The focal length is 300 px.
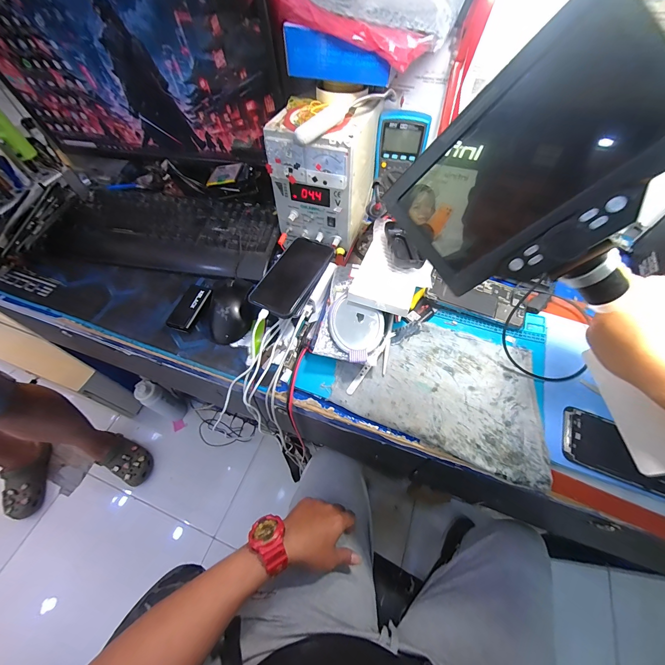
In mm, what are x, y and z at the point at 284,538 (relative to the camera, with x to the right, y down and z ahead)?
(-69, 293, 426)

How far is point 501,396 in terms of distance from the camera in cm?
42.4

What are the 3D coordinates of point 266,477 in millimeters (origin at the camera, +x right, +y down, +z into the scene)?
(-235, 518, 1072)

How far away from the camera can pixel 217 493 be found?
129.8 centimetres

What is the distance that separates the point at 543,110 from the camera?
0.210 meters

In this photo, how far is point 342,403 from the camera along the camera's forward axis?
0.426 metres

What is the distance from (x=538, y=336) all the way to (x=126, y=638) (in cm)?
65.7

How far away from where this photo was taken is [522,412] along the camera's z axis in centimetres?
40.9

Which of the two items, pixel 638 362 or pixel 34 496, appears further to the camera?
pixel 34 496

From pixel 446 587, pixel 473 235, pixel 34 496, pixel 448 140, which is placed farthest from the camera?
pixel 34 496

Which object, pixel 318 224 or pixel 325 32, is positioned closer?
pixel 325 32

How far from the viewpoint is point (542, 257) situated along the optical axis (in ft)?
0.799

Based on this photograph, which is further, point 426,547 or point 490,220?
point 426,547

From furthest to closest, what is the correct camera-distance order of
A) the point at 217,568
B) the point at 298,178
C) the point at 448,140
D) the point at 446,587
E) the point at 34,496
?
1. the point at 34,496
2. the point at 446,587
3. the point at 298,178
4. the point at 217,568
5. the point at 448,140

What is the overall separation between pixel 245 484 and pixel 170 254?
86.6 cm

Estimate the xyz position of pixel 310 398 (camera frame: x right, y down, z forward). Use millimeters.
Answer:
(-32, 98, 441)

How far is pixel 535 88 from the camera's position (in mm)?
204

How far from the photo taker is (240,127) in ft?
1.852

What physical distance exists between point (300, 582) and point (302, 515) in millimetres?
115

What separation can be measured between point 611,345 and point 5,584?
6.322 ft

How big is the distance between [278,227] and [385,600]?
2.413 ft

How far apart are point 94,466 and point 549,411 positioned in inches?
60.83

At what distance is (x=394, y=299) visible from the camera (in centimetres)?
45.4
